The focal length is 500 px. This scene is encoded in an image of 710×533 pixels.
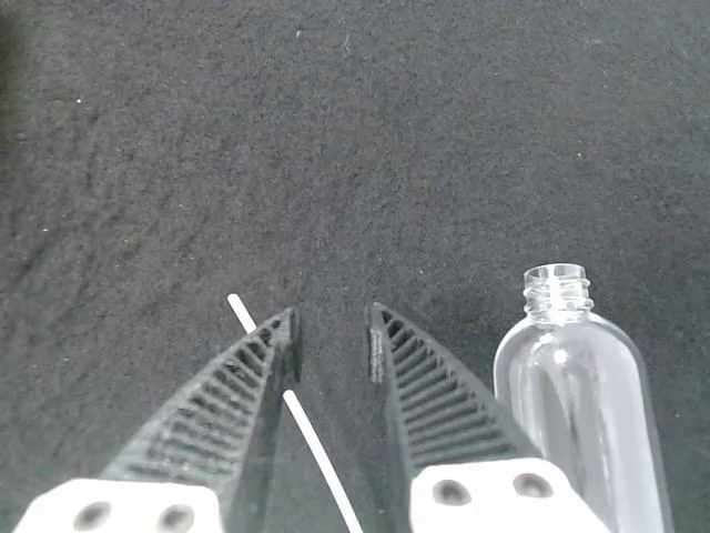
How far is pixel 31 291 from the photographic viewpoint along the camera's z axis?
0.579 ft

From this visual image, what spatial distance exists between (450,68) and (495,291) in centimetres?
9.6

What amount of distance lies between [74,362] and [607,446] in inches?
6.34

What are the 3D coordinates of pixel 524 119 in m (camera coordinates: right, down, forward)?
(0.070, -0.057, 0.201)

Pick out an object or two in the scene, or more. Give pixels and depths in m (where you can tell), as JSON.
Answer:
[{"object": "thin white dip tube", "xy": [304, 426], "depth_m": 0.164}, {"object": "capless clear bottle", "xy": [577, 378]}]

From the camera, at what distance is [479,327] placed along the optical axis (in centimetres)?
17.5

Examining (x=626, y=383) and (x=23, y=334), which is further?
(x=23, y=334)

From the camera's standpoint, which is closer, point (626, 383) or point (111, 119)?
point (626, 383)

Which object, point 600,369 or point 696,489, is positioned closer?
point 600,369

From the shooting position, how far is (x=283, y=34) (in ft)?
0.698

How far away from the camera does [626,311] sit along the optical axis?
0.177 m

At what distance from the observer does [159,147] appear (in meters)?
0.195

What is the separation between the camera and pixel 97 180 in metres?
0.190

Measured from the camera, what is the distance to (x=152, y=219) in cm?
18.6

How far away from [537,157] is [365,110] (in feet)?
0.230

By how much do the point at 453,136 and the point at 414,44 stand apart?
0.151 feet

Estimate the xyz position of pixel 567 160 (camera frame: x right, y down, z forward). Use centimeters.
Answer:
(8.5, -3.9, 19.6)

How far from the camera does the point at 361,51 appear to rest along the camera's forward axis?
8.30 inches
